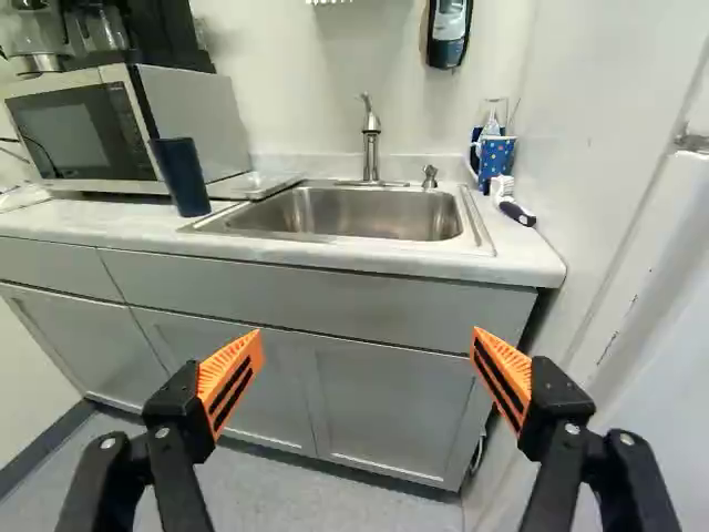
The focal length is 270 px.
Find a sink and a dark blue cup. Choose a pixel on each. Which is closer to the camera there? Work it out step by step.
Sink: pixel (345, 213), depth ≈ 91.9 cm
Dark blue cup: pixel (180, 178), depth ≈ 59.4 cm
Comparison: 59.4 < 91.9
Closer: dark blue cup
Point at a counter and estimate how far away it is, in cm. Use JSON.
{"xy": [100, 222], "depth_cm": 62.9}
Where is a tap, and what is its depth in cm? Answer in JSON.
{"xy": [370, 143], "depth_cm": 80.6}
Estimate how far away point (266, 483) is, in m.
0.875
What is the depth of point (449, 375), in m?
0.557
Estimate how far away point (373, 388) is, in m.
0.627
